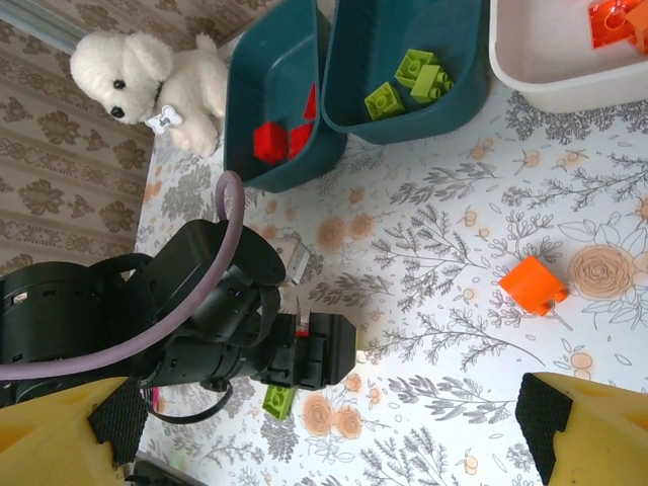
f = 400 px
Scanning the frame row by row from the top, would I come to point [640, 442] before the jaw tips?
No
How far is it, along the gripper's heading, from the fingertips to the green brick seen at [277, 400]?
About 10.1 inches
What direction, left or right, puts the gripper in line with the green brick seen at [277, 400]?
Left
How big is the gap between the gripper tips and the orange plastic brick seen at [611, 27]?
About 13.8 inches
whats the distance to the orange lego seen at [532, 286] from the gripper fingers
About 9.5 inches
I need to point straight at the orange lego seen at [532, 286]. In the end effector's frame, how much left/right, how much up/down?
Right: 5.9 inches, then down: 3.1 inches
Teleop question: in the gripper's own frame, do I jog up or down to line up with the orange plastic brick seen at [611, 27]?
Up
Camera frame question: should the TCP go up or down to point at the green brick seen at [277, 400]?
Down
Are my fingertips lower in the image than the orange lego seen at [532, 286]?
Yes
